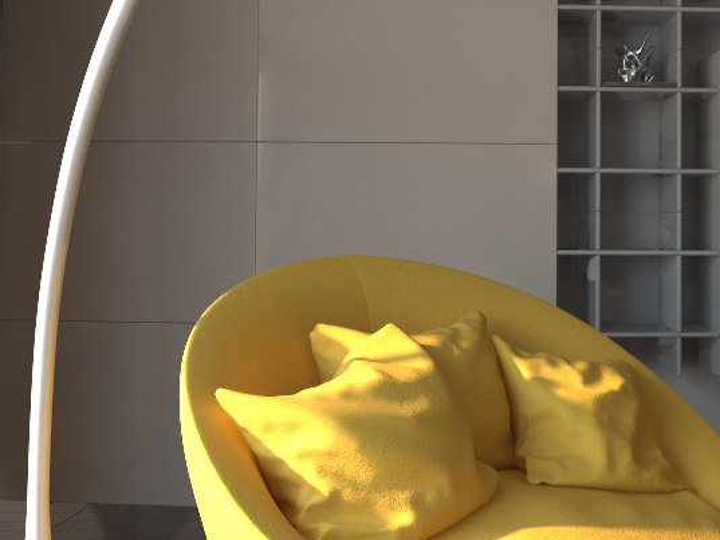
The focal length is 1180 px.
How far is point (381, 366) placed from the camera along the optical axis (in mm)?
2782

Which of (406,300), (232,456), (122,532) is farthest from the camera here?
(122,532)

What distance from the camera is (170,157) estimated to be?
4643 mm

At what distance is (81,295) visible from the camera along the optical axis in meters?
4.74

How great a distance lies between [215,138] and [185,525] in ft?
4.70

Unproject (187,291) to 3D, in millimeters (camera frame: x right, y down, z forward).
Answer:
(-656, 77, 4652)

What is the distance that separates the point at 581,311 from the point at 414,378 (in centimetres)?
229

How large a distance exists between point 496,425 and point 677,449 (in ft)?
1.78

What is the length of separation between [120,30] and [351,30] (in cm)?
222

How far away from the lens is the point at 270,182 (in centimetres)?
457

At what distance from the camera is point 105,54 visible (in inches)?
96.3

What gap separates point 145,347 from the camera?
4698 millimetres

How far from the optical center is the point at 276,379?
291cm

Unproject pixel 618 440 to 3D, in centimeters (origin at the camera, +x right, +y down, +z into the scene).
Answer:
(65, 43, 293)

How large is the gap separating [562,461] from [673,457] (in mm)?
433

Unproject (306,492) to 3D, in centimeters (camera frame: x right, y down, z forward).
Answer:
(-11, 46, 250)

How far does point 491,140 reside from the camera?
4.52 m

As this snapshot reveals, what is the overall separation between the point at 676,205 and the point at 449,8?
117cm

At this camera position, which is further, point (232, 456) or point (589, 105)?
point (589, 105)

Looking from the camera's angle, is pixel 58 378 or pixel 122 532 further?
pixel 58 378

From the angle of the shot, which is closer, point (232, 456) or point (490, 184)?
point (232, 456)

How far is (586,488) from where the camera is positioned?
114 inches

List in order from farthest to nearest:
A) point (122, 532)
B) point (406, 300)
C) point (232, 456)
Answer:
point (122, 532), point (406, 300), point (232, 456)
